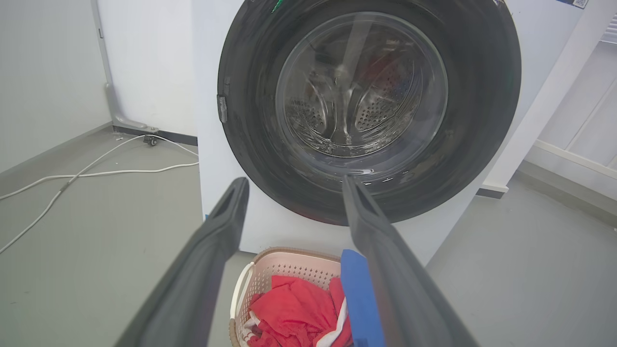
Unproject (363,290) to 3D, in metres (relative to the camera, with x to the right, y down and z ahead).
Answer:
(0.111, 0.243, 0.459)

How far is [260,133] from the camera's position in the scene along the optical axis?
0.448m

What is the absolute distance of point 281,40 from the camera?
0.378 m

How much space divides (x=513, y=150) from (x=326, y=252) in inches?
42.46

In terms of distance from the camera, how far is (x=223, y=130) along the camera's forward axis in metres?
0.474

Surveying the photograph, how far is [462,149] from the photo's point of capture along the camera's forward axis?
41.3 centimetres

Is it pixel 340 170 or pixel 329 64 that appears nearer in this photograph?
pixel 329 64

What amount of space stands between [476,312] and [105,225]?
112.0cm

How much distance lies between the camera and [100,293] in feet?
1.754

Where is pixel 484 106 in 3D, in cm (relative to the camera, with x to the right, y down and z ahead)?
(28.7, -9.8, 37.3)

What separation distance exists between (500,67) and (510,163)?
1.055 metres

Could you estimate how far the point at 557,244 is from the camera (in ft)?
3.096

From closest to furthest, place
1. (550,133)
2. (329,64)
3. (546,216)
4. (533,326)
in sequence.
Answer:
(329,64) → (533,326) → (546,216) → (550,133)

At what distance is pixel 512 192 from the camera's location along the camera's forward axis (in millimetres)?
1282

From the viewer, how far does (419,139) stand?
46.4cm

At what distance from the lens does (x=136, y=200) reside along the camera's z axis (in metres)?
0.810

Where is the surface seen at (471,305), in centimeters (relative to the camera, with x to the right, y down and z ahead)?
(47.4, 40.0, 65.9)

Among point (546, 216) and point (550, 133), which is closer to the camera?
point (546, 216)

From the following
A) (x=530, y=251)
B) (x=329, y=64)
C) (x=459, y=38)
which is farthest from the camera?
(x=530, y=251)

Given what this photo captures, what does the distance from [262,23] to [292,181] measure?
0.285 m

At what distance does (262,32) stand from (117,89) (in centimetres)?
107.4

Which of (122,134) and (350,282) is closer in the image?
(350,282)

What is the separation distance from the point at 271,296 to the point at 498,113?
0.543 meters
